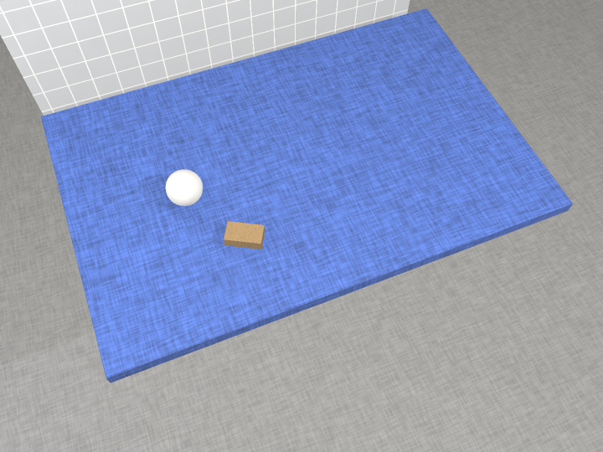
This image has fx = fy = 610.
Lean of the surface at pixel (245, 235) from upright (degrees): 90
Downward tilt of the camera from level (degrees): 60
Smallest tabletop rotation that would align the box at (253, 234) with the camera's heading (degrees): 84
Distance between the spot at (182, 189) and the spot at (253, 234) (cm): 14.9
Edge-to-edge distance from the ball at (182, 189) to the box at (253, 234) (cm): 7.0
